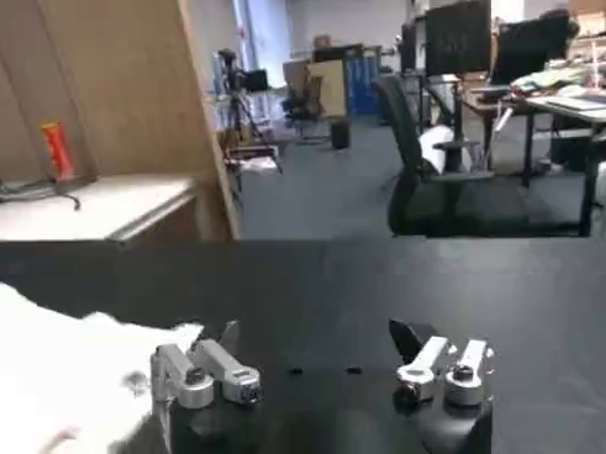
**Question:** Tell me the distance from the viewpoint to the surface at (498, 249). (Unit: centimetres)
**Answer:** 57.2

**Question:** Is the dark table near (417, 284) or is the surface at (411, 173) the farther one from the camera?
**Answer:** surface at (411, 173)

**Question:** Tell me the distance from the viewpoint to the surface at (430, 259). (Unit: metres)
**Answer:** 0.571

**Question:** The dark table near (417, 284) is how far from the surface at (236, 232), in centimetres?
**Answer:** 85.5

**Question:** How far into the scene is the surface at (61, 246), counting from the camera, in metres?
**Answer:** 0.822

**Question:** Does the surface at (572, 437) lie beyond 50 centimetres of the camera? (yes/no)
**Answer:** no

